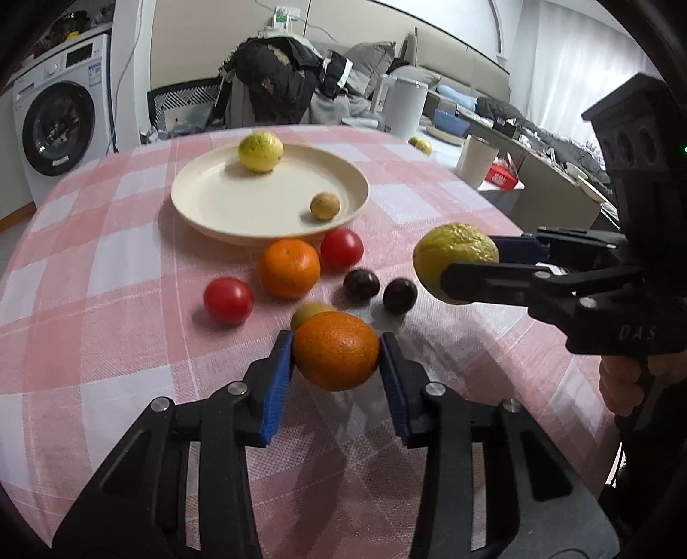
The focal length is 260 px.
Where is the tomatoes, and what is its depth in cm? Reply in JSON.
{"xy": [228, 300], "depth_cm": 14.3}
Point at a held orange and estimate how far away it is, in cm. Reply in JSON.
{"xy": [337, 351], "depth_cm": 10.5}
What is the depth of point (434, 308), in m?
0.192
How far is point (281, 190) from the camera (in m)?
0.270
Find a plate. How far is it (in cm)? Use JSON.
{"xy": [223, 202], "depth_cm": 23.9}
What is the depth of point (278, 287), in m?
0.164
